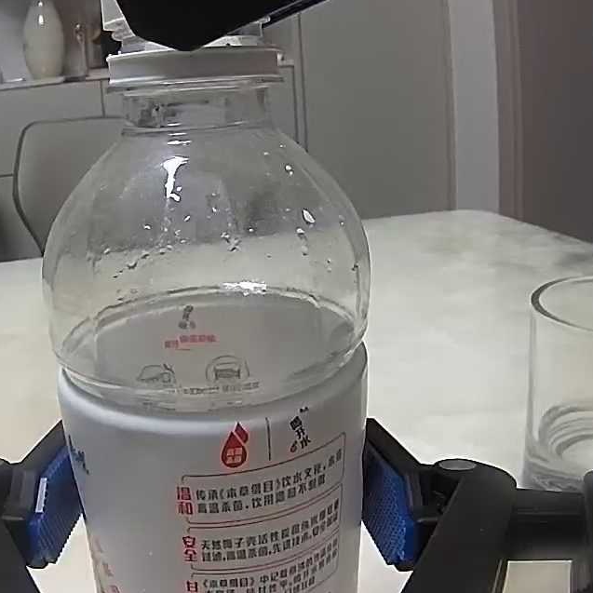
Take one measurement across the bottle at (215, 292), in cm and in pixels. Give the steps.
Physical size: about 5.3 cm
Edges: (45, 287), (368, 298)
Size in pixels = sqrt((368 - 45)^2 + (298 - 287)^2) = 323 px
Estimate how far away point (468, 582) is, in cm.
7.1
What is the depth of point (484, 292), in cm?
50.8
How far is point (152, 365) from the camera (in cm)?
10.1
